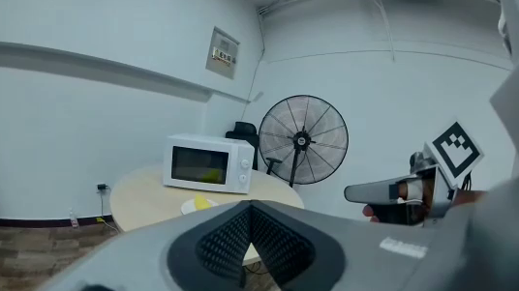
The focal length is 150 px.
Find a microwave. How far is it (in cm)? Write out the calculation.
Position in the image: (198, 161)
Edge pixels: (163, 158), (250, 168)
Size in pixels = sqrt((250 - 163)**2 + (168 - 158)**2) = 88 px
Actual size ~ 43.0 cm
Distance from the camera = focal length * actual size / size in pixels = 150 * 43.0 / 88 = 73.3 cm
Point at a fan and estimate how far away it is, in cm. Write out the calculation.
Position in the image: (303, 132)
Edge pixels: (260, 153), (345, 125)
Size in pixels = sqrt((345 - 260)**2 + (153 - 125)**2) = 89 px
Actual size ~ 79.6 cm
Distance from the camera = focal length * actual size / size in pixels = 150 * 79.6 / 89 = 134.2 cm
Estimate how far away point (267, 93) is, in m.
2.08
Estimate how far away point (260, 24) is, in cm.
214.5
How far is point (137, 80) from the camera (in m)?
1.16
